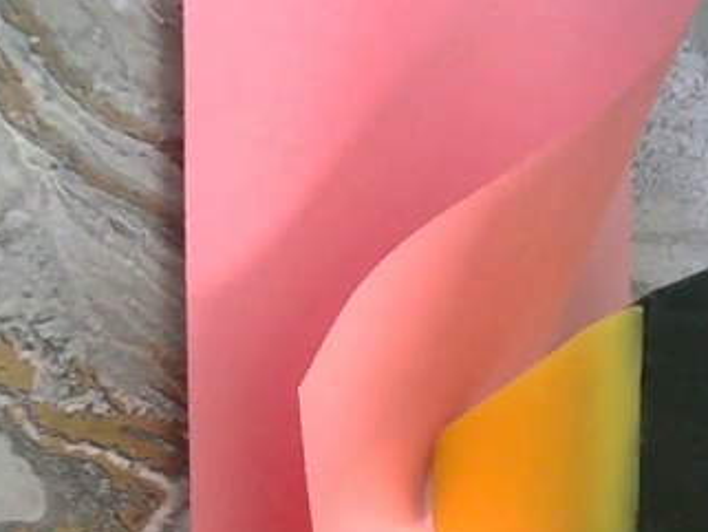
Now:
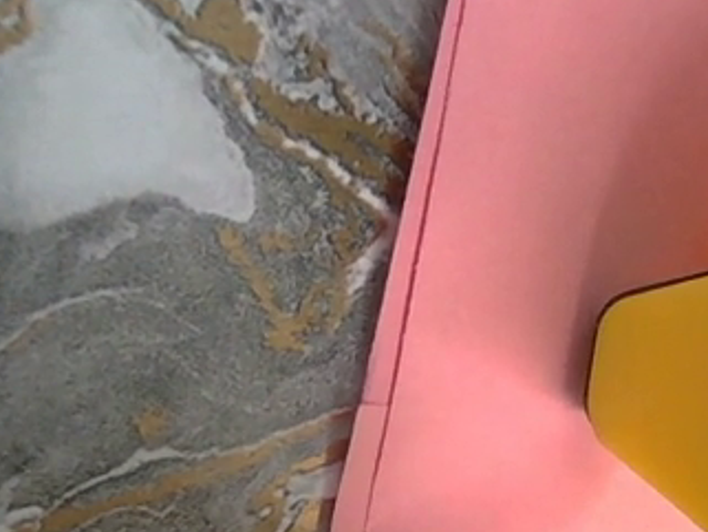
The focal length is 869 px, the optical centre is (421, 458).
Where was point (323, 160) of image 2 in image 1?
[102, 454]
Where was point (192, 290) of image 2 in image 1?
out of view
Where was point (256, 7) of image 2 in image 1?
[28, 346]
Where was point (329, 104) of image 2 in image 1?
[102, 408]
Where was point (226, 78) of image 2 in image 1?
[7, 408]
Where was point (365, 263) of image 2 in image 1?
[151, 529]
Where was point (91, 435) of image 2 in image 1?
out of view
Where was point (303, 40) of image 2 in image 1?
[73, 363]
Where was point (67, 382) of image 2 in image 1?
out of view
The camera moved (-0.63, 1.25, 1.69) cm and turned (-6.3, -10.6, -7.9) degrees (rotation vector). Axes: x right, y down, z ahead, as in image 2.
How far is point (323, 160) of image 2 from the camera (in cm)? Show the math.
Same point in image 1: (102, 454)
Lens distortion: small
With the camera's turn undone = (102, 454) rotated by (6.3, 10.6, 7.9) degrees = (282, 329)
Disparity in y = 329 − 160 = 169 px
Pixels from centre = 329 − 458 = -129 px
Depth = (focal length × move down − pixels from centre × move ahead) ÷ disparity = (869 × 1.25 − (-129) × 1.69) ÷ 169 = (1086.25 − (-218.01)) ÷ 169 = 1304.26 ÷ 169 = 7.7 cm
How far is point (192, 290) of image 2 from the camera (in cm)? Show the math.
Same point in image 1: out of view, so can't triangulate
Depth by eye ≈ 7.3 cm
